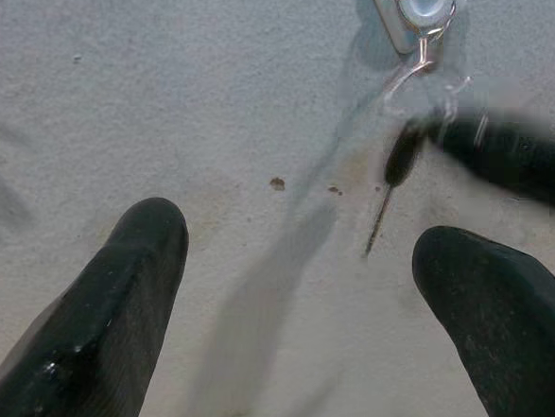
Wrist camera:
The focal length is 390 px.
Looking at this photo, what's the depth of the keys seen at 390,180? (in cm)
About 21.2 centimetres.
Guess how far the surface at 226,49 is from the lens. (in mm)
About 163 millimetres.
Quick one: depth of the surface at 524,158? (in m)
About 0.222 metres.
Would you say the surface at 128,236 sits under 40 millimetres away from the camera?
No.
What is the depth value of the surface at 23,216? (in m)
About 0.173 metres.
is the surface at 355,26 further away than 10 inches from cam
No.
